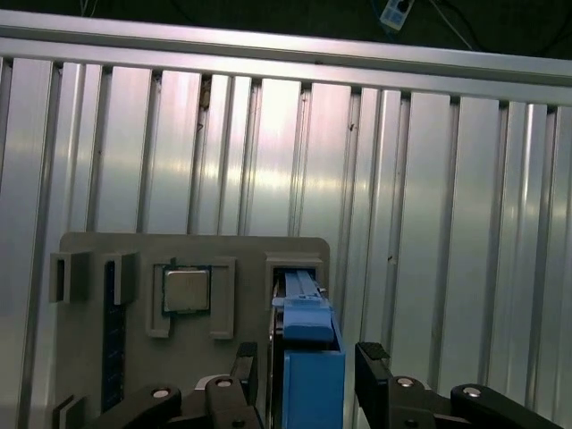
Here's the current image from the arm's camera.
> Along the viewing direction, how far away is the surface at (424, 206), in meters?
0.281 meters
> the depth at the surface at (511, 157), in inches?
11.1 inches
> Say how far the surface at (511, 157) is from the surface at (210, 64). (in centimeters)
25.3 centimeters
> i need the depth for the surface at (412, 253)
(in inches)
11.0 inches
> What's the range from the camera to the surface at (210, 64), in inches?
11.1 inches
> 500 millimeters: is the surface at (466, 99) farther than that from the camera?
no
